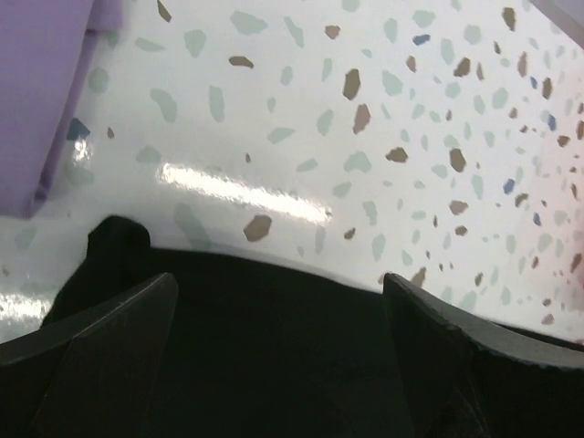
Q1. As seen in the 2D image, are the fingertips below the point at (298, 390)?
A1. no

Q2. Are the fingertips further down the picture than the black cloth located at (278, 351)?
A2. no

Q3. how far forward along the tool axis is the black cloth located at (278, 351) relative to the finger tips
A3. 0.6 centimetres

